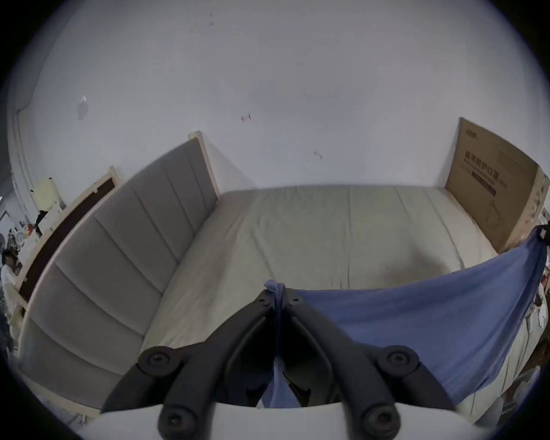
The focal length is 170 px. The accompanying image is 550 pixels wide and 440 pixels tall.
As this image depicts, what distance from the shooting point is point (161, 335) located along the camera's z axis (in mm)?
359

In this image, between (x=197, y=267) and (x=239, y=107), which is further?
(x=239, y=107)

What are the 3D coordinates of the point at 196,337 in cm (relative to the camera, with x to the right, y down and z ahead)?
(-21.3, 31.7, 35.9)

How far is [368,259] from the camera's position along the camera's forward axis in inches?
19.12

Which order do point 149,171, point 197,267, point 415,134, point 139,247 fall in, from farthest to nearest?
point 415,134 > point 197,267 > point 149,171 > point 139,247

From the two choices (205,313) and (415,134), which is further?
(415,134)

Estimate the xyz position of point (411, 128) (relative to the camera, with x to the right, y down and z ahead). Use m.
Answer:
(0.706, -0.476, 0.613)

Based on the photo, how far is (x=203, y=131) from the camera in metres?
0.76

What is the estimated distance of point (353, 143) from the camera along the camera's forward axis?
73.3cm

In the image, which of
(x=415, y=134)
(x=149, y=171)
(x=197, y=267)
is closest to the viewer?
(x=149, y=171)

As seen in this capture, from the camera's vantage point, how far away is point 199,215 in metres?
0.74

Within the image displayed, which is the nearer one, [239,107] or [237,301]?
[237,301]

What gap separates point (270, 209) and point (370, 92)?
0.74 meters

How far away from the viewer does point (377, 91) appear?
1.783 feet

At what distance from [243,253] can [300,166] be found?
52.8cm

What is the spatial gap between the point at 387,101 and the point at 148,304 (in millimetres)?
1256

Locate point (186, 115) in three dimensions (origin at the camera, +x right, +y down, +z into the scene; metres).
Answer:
(-0.453, -0.537, 0.698)

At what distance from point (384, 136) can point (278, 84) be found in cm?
56.8

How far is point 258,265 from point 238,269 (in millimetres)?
66

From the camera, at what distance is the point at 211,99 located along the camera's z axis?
2.132ft

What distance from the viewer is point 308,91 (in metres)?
0.61

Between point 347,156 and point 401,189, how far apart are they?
0.37m

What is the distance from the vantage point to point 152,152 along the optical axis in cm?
83.1
